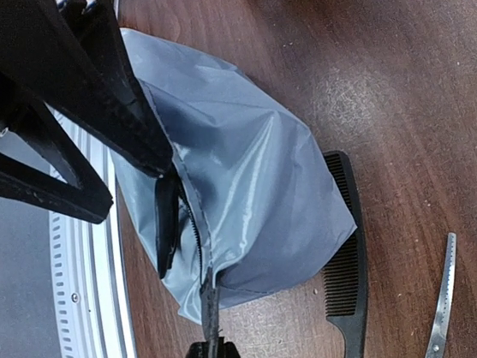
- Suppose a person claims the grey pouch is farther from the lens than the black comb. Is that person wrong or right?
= wrong
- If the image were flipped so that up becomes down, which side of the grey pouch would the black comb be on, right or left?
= right
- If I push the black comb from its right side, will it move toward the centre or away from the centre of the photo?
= toward the centre
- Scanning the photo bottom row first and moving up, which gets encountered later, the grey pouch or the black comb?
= the grey pouch
